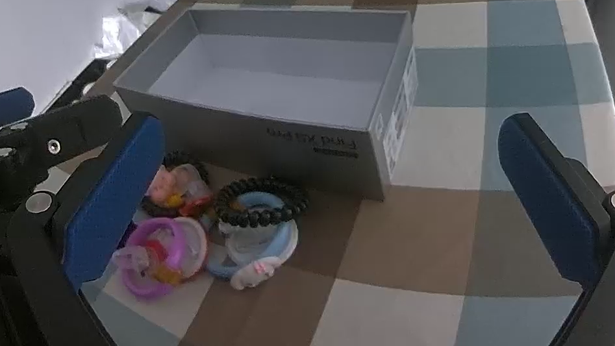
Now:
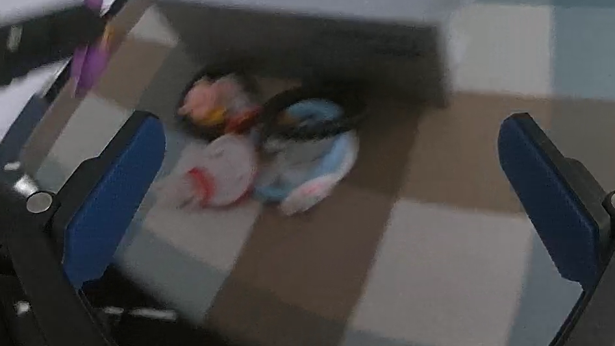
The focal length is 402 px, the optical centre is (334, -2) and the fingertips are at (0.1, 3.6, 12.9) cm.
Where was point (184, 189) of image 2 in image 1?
[143, 261]
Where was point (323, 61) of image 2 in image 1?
[271, 158]
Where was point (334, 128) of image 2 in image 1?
[279, 216]
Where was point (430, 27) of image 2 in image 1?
[368, 131]
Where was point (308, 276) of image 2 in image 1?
[256, 343]
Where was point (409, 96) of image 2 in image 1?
[348, 191]
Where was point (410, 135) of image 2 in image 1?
[349, 225]
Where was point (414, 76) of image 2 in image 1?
[353, 174]
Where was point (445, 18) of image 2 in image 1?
[383, 122]
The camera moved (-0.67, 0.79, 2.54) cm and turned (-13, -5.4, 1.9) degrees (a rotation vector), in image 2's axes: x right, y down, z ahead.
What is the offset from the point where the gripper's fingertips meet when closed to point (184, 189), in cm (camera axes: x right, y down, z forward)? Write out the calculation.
Same point in image 1: (143, 261)
Lens distortion: too large to triangulate
Depth: about 19.6 cm
Right of the camera: about -8.4 cm
Down from the camera: about 10.7 cm
From the fingertips = (right, down, depth) - fingertips = (-8.4, 10.7, 19.6) - (0.1, 3.6, 12.9) = (-8.5, 7.1, 6.7) cm
Would closing now pinch that exact spot? no
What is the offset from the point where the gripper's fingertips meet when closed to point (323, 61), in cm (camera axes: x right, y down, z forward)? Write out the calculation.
Same point in image 1: (271, 158)
Lens distortion: small
With the camera's turn undone = (271, 158) rotated by (13, 5.4, -1.9) degrees = (316, 60)
Parallax in x = 316 - 323 = -7 px, too small to triangulate
Depth: about 20.4 cm
Right of the camera = (x - centre x) * depth / focal length = (323 - 334) * 20.4 / 402 = -0.6 cm
Down from the camera = (y - centre y) * depth / focal length = (61 - (-2)) * 20.4 / 402 = 3.2 cm
From the fingertips = (right, down, depth) - fingertips = (-0.6, 3.2, 20.4) - (0.1, 3.6, 12.9) = (-0.7, -0.4, 7.5) cm
Would closing now pinch that exact spot? no
